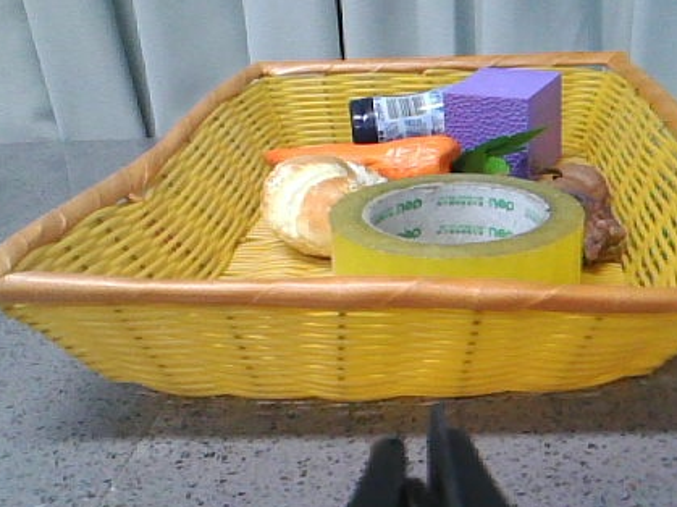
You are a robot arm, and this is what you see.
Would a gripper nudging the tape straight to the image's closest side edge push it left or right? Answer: Right.
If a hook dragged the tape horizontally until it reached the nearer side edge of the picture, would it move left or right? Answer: Right.
